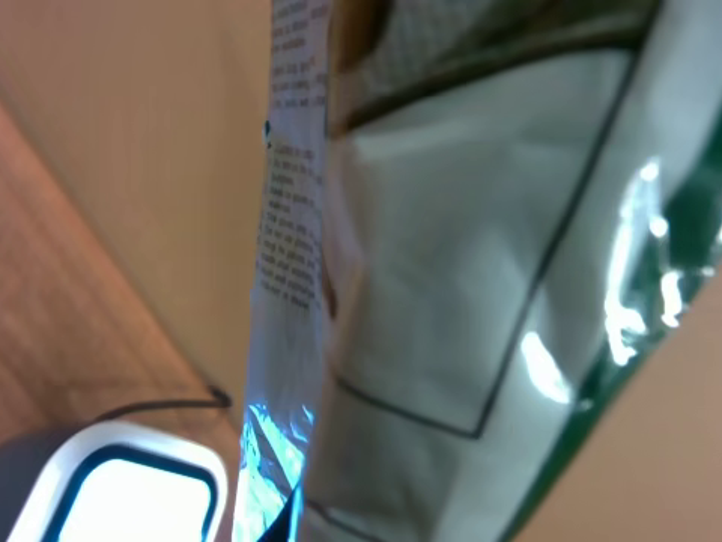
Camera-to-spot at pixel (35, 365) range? 252 mm
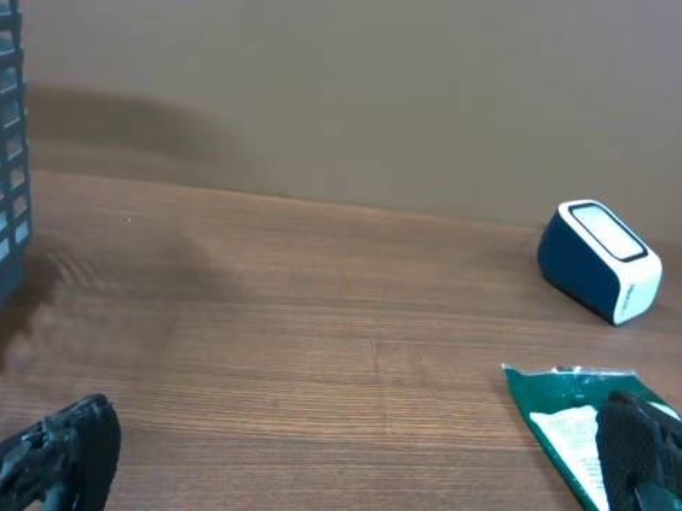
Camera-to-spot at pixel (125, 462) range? 88 mm
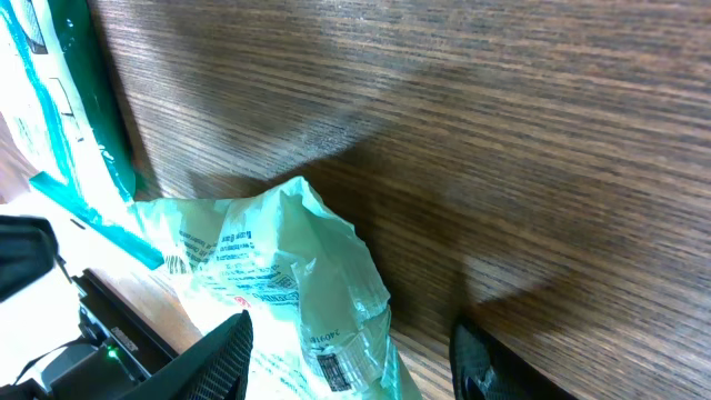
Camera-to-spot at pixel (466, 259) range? 84 mm
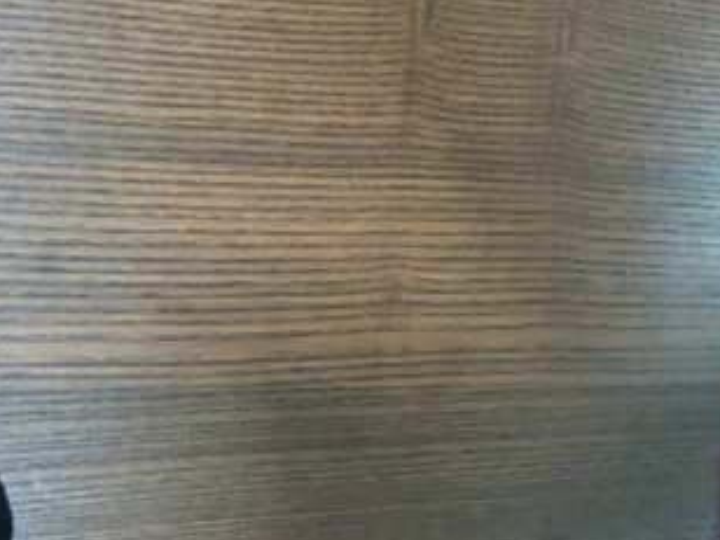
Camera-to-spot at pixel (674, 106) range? 185 mm
